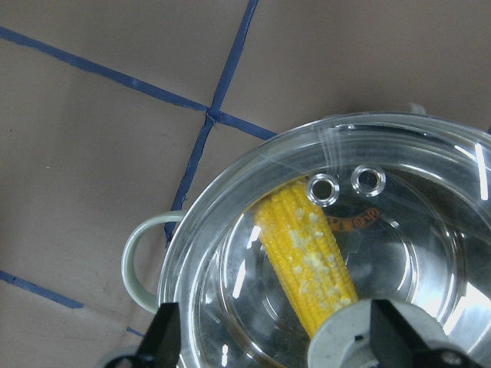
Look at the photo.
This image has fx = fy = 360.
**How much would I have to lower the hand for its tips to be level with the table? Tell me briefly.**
The drop is 18.5 centimeters.

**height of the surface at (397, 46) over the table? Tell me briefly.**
Its height is 0.0 centimeters.

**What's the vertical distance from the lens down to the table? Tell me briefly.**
It's 33.5 centimeters up.

